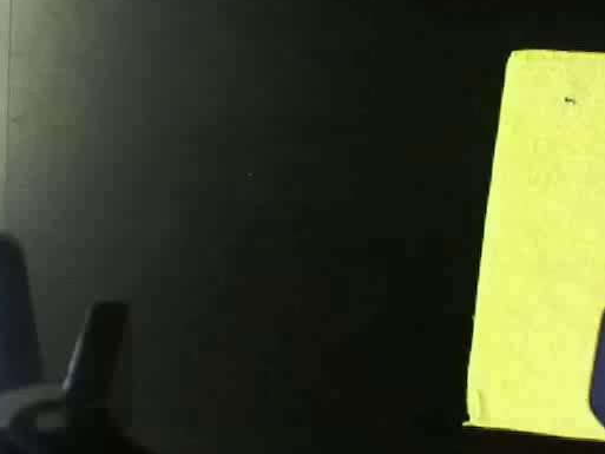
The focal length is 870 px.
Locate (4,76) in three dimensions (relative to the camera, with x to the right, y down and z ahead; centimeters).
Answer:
(-24.1, -12.2, 67.7)

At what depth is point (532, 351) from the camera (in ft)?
2.421

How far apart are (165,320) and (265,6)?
0.935 feet

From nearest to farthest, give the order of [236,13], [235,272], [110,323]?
[110,323] < [236,13] < [235,272]

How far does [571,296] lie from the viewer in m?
0.716

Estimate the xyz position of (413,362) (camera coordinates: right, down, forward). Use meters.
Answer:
(0.092, 0.115, 0.750)

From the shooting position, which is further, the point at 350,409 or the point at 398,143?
the point at 350,409

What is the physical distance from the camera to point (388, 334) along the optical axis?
742 millimetres

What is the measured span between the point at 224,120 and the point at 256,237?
10.2cm

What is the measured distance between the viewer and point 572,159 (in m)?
0.673

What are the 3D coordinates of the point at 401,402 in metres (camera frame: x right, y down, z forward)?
(0.084, 0.152, 0.767)

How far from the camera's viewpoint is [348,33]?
25.53 inches

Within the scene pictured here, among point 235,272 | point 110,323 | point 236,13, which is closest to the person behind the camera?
point 110,323

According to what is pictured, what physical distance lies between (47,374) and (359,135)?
0.363 m

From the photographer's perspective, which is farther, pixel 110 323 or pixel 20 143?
pixel 20 143

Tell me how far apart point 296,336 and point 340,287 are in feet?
0.200

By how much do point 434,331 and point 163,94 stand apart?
0.297 metres

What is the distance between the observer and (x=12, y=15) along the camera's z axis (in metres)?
0.658

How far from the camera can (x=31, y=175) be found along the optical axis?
2.324 feet

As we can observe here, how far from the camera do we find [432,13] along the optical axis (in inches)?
25.16

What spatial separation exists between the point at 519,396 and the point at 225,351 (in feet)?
0.820

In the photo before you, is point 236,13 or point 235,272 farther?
point 235,272

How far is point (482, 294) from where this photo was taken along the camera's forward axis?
0.721 m
